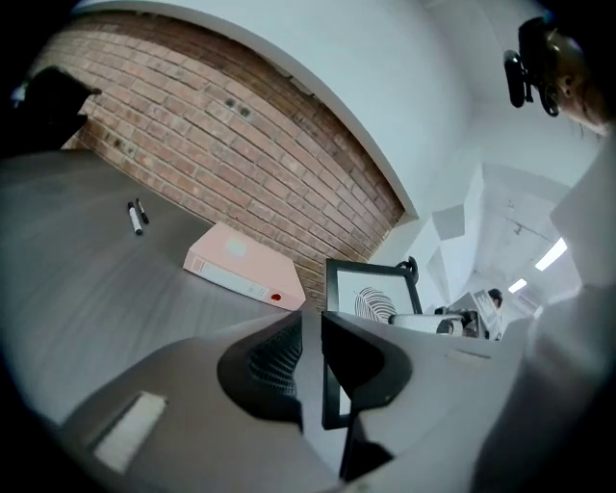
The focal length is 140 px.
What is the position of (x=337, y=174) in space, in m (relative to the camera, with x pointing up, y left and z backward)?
(0.320, -0.125, -0.642)

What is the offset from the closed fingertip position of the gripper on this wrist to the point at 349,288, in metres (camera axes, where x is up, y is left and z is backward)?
(-0.004, -0.042, -0.067)

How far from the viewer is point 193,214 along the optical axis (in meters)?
0.483

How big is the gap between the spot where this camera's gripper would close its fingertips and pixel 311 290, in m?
0.814

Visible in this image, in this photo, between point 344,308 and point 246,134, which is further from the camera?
point 246,134

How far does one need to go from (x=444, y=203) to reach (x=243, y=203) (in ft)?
3.700

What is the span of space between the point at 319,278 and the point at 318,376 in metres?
0.637

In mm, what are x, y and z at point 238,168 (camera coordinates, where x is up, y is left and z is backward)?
(286, 276, -486)

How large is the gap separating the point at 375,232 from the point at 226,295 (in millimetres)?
874

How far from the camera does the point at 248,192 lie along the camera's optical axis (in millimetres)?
538

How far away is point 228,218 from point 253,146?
29.9 cm

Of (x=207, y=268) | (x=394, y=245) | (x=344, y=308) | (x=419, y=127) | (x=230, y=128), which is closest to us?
(x=344, y=308)

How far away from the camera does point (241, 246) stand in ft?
1.333

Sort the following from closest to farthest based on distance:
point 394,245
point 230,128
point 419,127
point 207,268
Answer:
point 207,268 → point 230,128 → point 419,127 → point 394,245

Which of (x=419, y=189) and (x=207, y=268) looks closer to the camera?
(x=207, y=268)

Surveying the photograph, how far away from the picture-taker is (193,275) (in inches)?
10.63

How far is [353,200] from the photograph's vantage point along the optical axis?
0.733 meters

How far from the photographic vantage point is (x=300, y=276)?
2.651 feet

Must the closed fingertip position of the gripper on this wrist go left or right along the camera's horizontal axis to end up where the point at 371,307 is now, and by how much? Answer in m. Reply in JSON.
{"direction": "right", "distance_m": 0.069}

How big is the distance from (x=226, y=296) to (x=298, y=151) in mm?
572

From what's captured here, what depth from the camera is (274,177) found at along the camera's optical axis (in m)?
0.552

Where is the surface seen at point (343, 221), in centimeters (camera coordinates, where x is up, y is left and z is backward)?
(11.2, -17.3, -76.3)

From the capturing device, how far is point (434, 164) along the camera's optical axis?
0.678 m

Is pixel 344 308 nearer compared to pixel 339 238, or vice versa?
pixel 344 308

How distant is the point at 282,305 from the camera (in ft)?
1.231

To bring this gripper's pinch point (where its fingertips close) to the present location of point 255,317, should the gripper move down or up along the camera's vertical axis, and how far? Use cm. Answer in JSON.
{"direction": "down", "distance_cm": 11.4}

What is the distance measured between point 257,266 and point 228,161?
413mm
